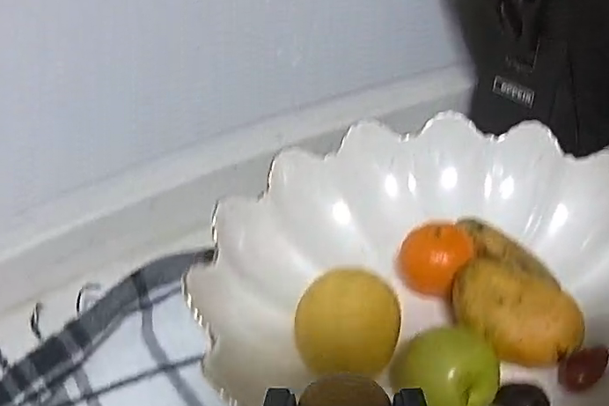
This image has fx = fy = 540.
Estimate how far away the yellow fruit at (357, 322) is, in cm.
26.7
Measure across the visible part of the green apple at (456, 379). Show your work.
True size ≈ 5.0 cm
Opposite edges: (409, 341), (489, 405)
Apparent size = √((489 - 409)² + (405 - 341)²) = 102 px
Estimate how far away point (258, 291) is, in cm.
31.0
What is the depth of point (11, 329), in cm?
34.2
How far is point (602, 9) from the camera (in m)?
0.349
